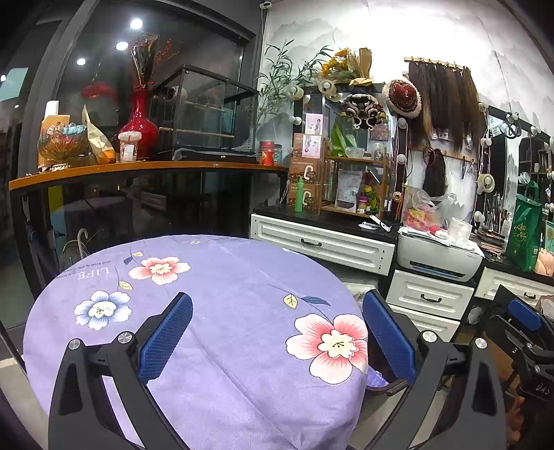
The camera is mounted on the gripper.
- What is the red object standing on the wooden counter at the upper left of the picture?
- It is a red vase holding tall stems.
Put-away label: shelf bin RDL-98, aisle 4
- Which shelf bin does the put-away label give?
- Shelf bin RDL-98
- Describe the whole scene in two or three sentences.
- A round table covered with a purple flowered cloth stands in a room with a raised wooden counter behind it on the left. On the right are white drawers with dark tops, cluttered with bags and small items, below mirrors and hanging lengths of hair. Black gripper fingers with blue pads reach in from the bottom of the picture.
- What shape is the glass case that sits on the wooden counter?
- The glass case is box-shaped.
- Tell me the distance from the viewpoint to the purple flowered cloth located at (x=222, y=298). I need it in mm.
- 408 millimeters.
